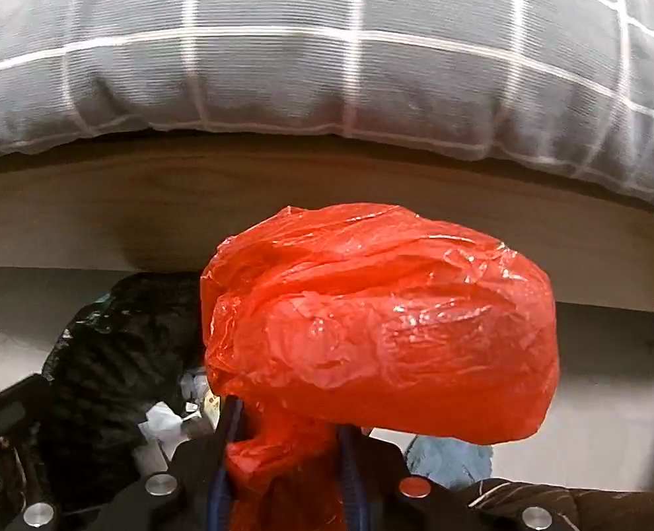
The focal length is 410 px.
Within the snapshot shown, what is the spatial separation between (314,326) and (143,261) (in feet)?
0.84

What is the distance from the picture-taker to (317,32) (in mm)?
99

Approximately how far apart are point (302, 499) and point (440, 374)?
0.178 ft

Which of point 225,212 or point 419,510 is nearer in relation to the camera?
point 419,510

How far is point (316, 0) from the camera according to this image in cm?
9.5

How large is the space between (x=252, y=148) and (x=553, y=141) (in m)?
0.12

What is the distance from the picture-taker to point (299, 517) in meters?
0.10

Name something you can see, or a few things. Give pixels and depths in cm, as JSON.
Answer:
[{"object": "stuffed red plastic bag", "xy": [380, 335], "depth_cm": 7.7}, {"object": "bin", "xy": [123, 367], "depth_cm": 33.7}]

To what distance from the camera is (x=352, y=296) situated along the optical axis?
0.09 meters

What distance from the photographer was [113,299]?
0.30 m

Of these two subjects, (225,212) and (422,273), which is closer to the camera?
(422,273)

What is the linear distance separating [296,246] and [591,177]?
121 millimetres

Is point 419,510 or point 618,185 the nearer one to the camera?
point 419,510

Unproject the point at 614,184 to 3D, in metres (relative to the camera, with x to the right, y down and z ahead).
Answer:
(0.119, -0.036, 0.135)

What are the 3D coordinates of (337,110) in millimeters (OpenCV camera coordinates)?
(4, -46, 116)

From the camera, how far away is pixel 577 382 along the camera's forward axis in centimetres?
53.8

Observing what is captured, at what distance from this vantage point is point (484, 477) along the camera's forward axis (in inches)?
17.45

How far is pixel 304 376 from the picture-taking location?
0.256 feet
